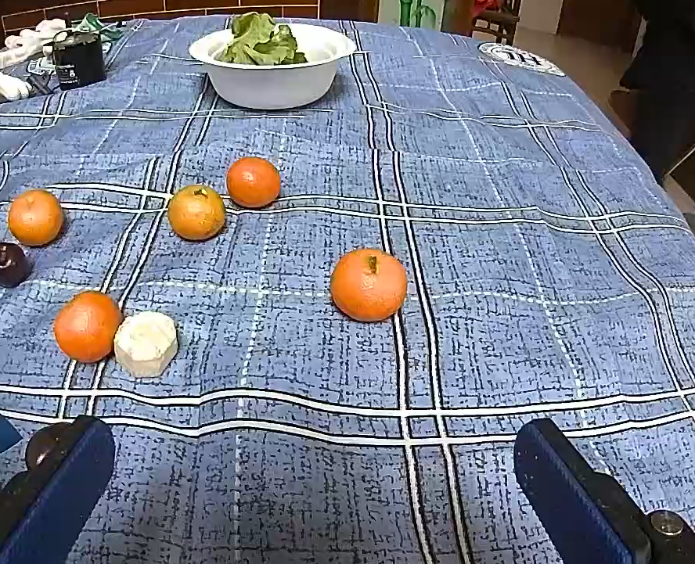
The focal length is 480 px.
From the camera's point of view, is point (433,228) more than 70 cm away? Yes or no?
No.

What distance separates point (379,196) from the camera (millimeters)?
316 mm.

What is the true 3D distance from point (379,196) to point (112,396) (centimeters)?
20.8 cm.

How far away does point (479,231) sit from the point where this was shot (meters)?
0.296 m.

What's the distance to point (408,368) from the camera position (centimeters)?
21.5 cm.

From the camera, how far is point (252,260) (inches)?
10.1 in.

